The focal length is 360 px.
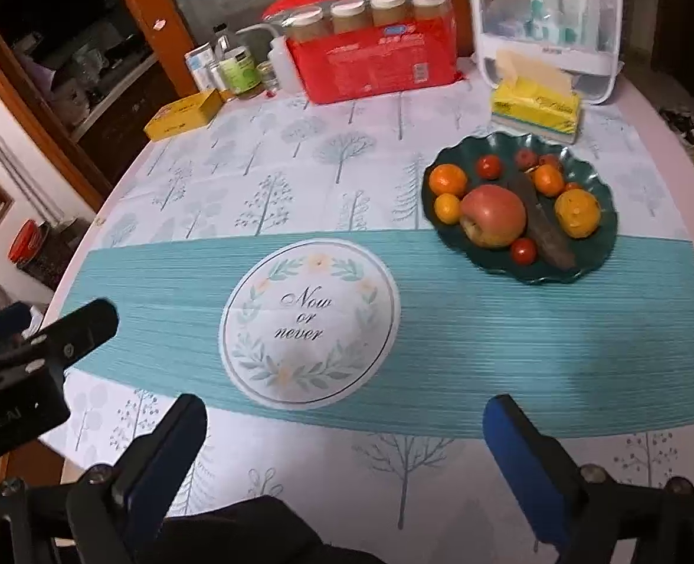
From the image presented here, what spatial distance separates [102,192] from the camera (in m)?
1.251

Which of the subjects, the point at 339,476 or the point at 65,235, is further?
the point at 65,235

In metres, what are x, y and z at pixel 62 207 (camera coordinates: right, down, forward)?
(-1.314, -0.362, 1.266)

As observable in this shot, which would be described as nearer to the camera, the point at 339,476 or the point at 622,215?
the point at 339,476

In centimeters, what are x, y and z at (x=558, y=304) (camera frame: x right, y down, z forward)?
(21.2, 2.1, 31.7)

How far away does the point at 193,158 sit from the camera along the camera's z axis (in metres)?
0.639

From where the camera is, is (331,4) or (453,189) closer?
(453,189)

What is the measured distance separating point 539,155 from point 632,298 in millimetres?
217

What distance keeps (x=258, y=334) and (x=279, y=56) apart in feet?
1.862

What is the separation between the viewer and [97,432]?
356 mm

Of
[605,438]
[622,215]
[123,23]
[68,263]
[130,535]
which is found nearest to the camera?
[130,535]

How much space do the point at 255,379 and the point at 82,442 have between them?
11.20 inches

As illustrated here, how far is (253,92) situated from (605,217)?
0.731m

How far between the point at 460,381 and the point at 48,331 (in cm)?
30.4

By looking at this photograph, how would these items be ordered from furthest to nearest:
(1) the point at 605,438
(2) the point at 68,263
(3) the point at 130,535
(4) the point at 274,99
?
(2) the point at 68,263 → (4) the point at 274,99 → (1) the point at 605,438 → (3) the point at 130,535

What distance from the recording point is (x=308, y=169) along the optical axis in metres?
0.518

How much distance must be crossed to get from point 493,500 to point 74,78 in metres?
1.974

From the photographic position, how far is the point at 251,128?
25.28 inches

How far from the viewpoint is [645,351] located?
0.263 metres

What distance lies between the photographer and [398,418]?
300mm

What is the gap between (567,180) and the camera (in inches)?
15.19

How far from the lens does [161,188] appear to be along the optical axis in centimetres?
61.0

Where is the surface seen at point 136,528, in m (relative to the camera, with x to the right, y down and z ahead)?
(-0.051, 0.059, 0.060)
